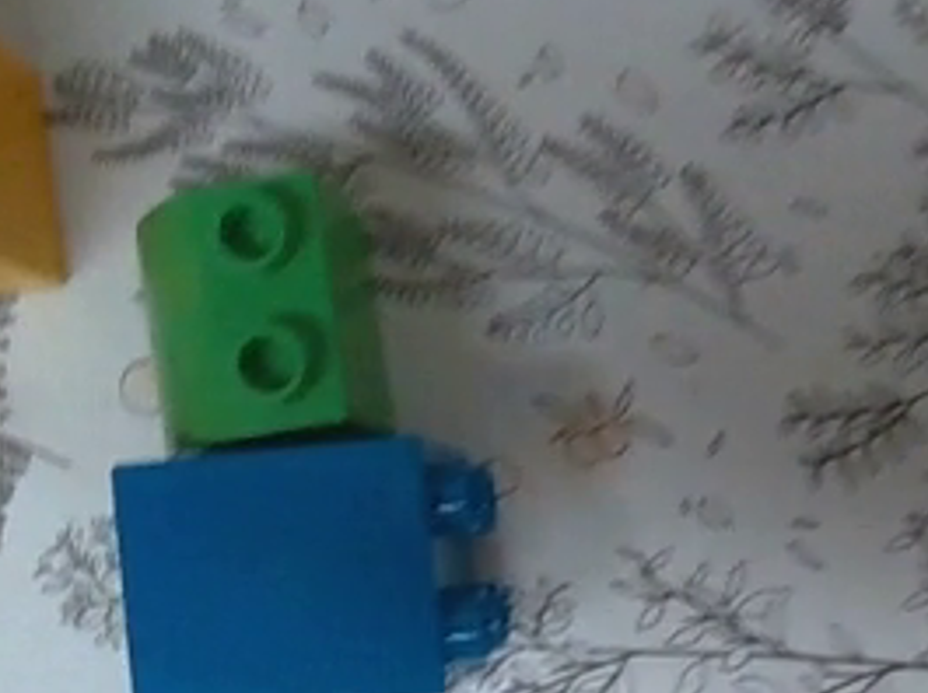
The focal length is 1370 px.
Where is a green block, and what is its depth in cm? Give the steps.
Position in the image: (257, 264)
Endpoints: (244, 183), (280, 436)
Size in the image = sqrt((280 - 244)^2 + (436 - 183)^2) = 256 px
Actual size: about 3.1 cm
Distance = focal length * actual size / size in the image = 1370 * 3.1 / 256 = 16.6 cm
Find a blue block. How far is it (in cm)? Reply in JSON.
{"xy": [299, 575], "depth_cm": 16.3}
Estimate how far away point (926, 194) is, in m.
0.192
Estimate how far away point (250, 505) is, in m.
0.163
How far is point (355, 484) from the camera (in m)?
0.163
